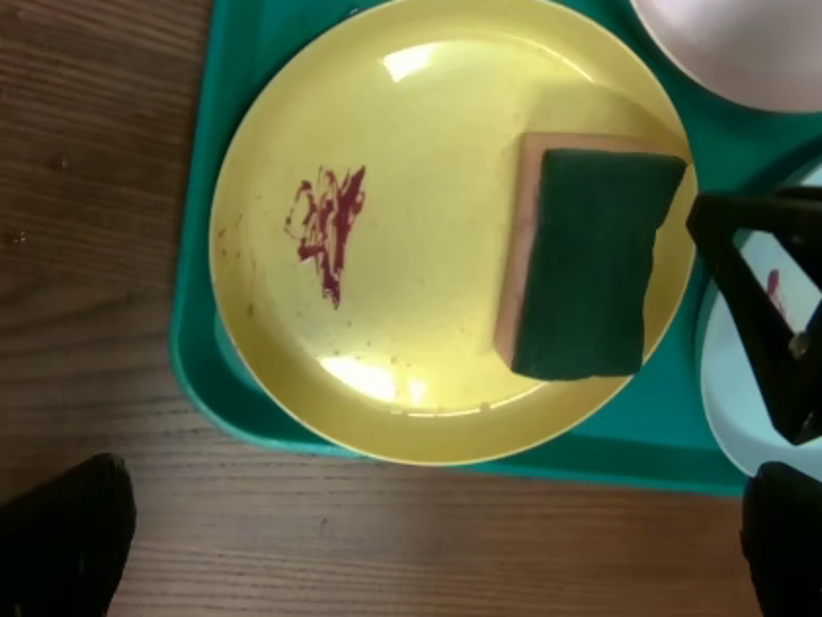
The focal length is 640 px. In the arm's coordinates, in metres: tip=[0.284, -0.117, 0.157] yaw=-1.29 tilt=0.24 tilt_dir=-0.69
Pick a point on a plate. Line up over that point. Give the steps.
Plate: pixel (366, 186)
Where the gripper would land: (354, 223)
Offset right in the picture ≈ 0.004 m
Offset up in the picture ≈ 0.014 m
Picture right, in the arm's axes = (cos(yaw), sin(yaw)) = (cos(-1.29), sin(-1.29)) = (0.277, -0.961)
Picture up, in the arm's axes = (-sin(yaw), cos(yaw)) = (0.961, 0.277)
Move = offset right × picture right + offset up × picture up = 0.004 × (0.277, -0.961) + 0.014 × (0.961, 0.277) = (0.015, 0.000) m
New position = tip + move = (0.284, -0.117) + (0.015, 0.000) = (0.299, -0.117) m
Distance to move = √(0.015² + 0.000²) = 0.015 m
Lined up to begin with (within 0.02 m)? 0.015 < 0.02, so yes
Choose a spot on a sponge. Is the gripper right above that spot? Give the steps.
Sponge: pixel (600, 180)
Where the gripper would land: (354, 223)
Offset right in the picture ≈ 0.085 m
Offset up in the picture ≈ 0.020 m
Picture right, in the arm's axes = (cos(yaw), sin(yaw)) = (cos(-1.29), sin(-1.29)) = (0.277, -0.961)
Picture up, in the arm's axes = (-sin(yaw), cos(yaw)) = (0.961, 0.277)
Move = offset right × picture right + offset up × picture up = 0.085 × (0.277, -0.961) + 0.020 × (0.961, 0.277) = (0.043, -0.076) m
New position = tip + move = (0.284, -0.117) + (0.043, -0.076) = (0.327, -0.193) m
Distance to move = √(0.043² + (-0.076)²) = 0.087 m
Lined up (within 0.02 m)? 0.087 ≥ 0.02, so no
